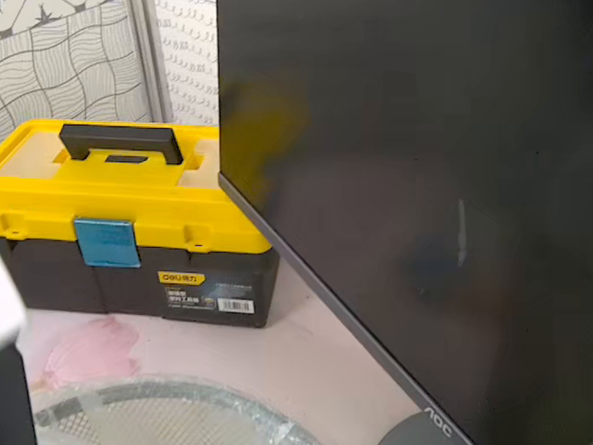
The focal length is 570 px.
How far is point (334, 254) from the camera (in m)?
0.47
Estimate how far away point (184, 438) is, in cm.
31.8
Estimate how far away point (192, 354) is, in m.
0.67
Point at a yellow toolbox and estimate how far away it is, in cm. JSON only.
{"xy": [110, 216], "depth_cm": 62.2}
